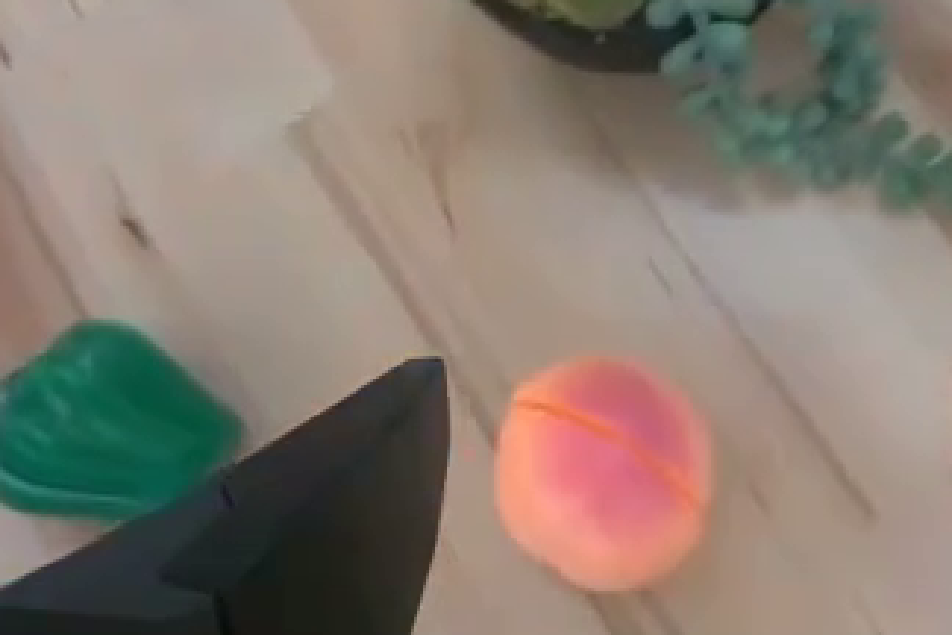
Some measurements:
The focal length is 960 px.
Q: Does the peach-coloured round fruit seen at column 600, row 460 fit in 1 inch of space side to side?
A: no
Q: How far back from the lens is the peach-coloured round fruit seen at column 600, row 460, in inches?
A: 8.4
